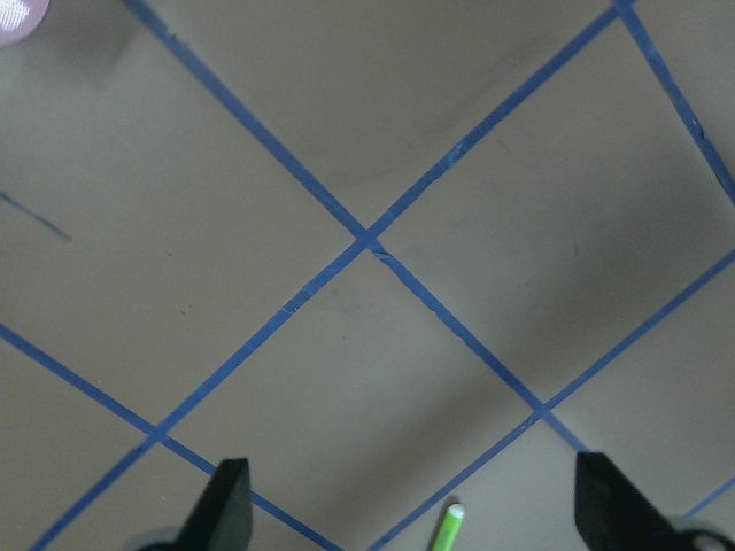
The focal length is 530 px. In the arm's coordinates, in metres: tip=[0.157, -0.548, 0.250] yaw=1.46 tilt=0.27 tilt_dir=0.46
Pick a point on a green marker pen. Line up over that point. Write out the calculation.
Green marker pen: at (453, 519)
Spot straight below the gripper: (334, 241)
Offset right in the image ≈ 0.102 m
Offset up in the image ≈ -0.279 m
Image right, in the arm's axes = (cos(yaw), sin(yaw)) = (cos(1.46), sin(1.46)) = (0.111, 0.994)
Image up, in the arm's axes = (-sin(yaw), cos(yaw)) = (-0.994, 0.111)
Move = offset right · image right + offset up · image up = 0.102 · (0.111, 0.994) + (-0.279) · (-0.994, 0.111) = (0.289, 0.070) m
Goal = tip + move = (0.157, -0.548) + (0.289, 0.070) = (0.446, -0.478) m
Length of the move = √(0.289² + 0.070²) = 0.297 m
Lined up before the move (within 0.02 m)? 0.297 ≥ 0.02, so no
